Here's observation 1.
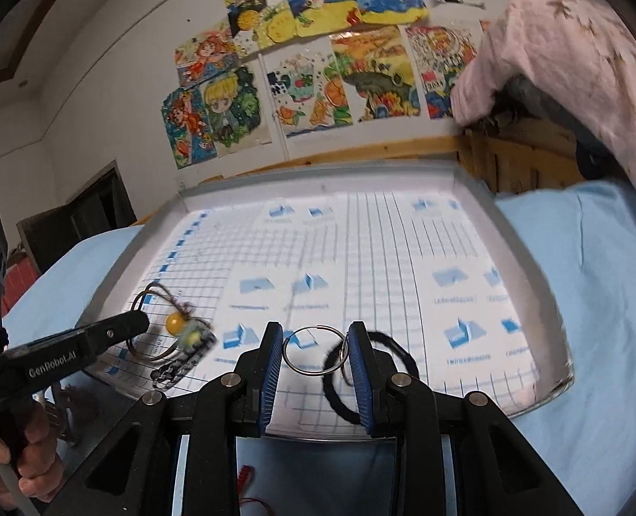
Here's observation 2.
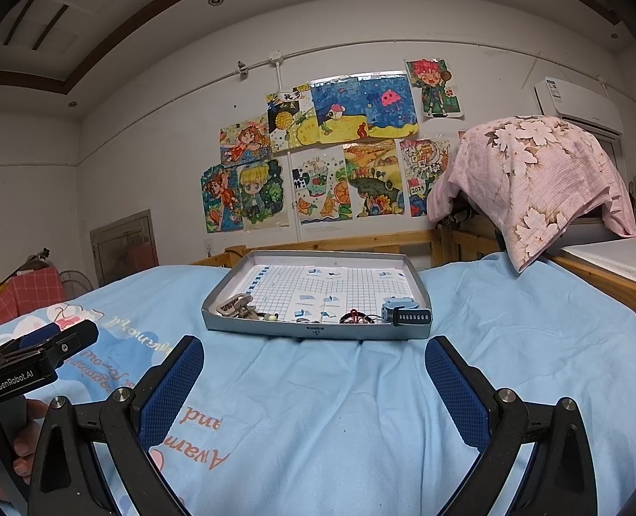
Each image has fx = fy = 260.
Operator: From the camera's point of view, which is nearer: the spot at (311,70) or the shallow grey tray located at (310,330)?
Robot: That would be the shallow grey tray located at (310,330).
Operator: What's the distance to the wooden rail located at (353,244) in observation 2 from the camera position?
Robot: Estimated at 122.2 cm.
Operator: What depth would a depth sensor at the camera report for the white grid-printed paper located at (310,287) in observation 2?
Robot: Close to 49.1 cm.
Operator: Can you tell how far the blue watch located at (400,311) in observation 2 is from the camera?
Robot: Depth: 31.0 cm.
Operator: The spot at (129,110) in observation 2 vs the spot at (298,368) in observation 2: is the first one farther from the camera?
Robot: yes
